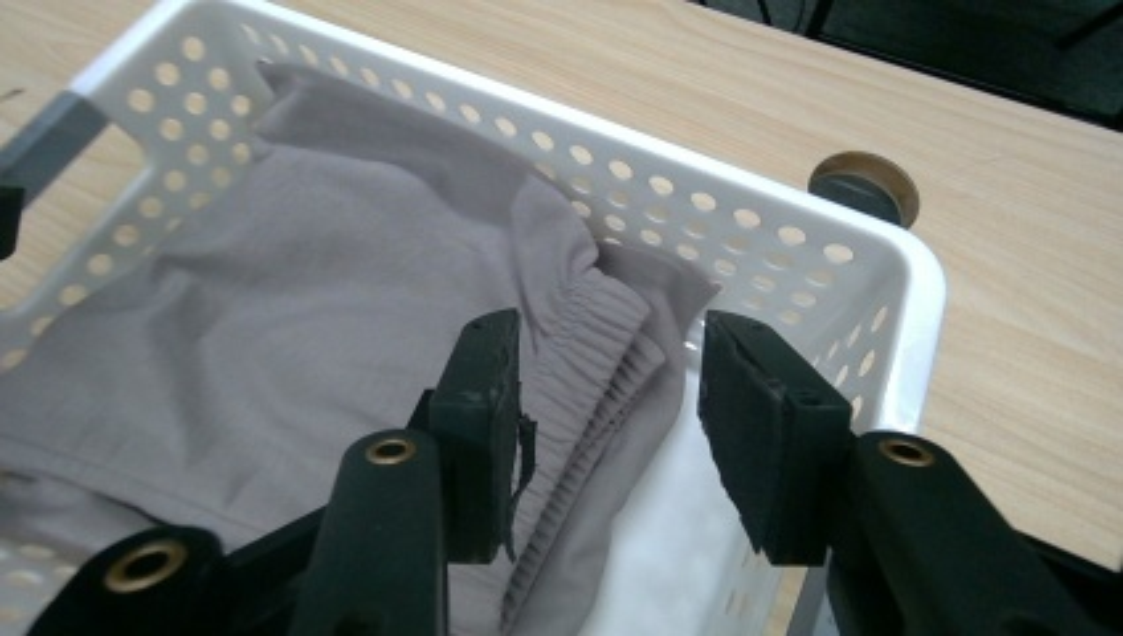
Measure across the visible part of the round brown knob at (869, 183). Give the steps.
Actual size ≈ 4.7 cm
Opposite edges: (817, 164), (916, 201)
Size in pixels = √((916 - 817)² + (201 - 164)²) = 106 px
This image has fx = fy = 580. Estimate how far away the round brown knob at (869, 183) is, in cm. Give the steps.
Distance = focal length × actual size / size in pixels = 580 × 4.7 / 106 = 25.7 cm
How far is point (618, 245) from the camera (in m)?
0.226
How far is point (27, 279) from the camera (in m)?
0.275
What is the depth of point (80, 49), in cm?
33.2
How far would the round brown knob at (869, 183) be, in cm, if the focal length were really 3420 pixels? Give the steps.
Distance = focal length × actual size / size in pixels = 3420 × 4.7 / 106 = 151.6 cm
